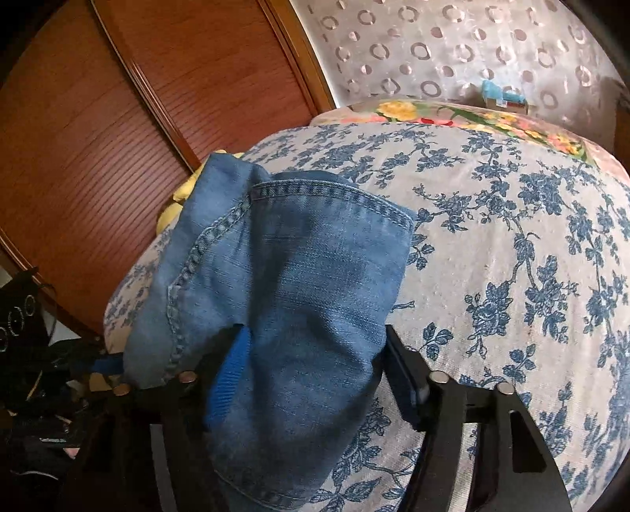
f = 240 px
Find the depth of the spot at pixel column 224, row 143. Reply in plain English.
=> The picture puts the spot at pixel column 224, row 143 at a depth of 76.4 centimeters.
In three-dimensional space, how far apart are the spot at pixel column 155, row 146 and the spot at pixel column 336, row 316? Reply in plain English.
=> The spot at pixel column 155, row 146 and the spot at pixel column 336, row 316 are 78.0 centimeters apart.
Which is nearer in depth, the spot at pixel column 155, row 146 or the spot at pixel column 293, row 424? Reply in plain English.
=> Of the spot at pixel column 155, row 146 and the spot at pixel column 293, row 424, the camera is closer to the spot at pixel column 293, row 424.
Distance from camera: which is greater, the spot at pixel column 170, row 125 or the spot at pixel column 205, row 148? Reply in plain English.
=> In this photo, of the spot at pixel column 170, row 125 and the spot at pixel column 205, row 148, the more distant one is the spot at pixel column 205, row 148.
